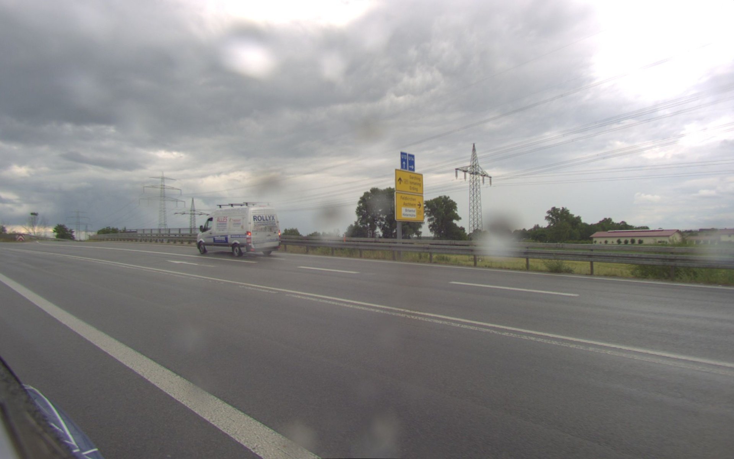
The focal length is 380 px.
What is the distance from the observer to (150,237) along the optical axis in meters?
38.8

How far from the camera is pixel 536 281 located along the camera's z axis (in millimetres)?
10256

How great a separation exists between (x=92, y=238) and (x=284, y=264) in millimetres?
53841

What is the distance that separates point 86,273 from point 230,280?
7039 mm

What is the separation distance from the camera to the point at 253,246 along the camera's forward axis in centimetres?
1801

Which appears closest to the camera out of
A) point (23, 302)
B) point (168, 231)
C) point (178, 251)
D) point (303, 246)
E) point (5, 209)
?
point (5, 209)

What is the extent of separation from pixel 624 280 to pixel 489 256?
453 centimetres

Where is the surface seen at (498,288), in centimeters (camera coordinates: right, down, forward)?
(335, 142, 931)

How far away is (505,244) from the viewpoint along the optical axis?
45.7ft

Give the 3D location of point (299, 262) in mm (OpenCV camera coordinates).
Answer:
(-2631, 1447, 16308)

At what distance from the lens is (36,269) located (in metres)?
16.4

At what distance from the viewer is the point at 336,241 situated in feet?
64.3

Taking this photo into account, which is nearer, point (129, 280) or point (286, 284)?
point (286, 284)

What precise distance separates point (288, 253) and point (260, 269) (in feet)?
12.5

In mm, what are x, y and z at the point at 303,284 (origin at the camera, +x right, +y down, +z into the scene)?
(-1531, 1451, 10142)

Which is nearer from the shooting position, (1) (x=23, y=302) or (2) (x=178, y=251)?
(1) (x=23, y=302)

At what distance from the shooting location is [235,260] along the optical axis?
18083 millimetres

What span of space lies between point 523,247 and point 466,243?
217 cm

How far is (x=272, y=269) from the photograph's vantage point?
14.2 metres

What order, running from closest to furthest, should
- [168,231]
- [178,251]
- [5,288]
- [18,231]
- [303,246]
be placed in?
[5,288] < [303,246] < [178,251] < [168,231] < [18,231]

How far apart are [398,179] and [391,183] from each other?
1.65ft

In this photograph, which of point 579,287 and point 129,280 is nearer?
point 579,287

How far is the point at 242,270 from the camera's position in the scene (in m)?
13.9
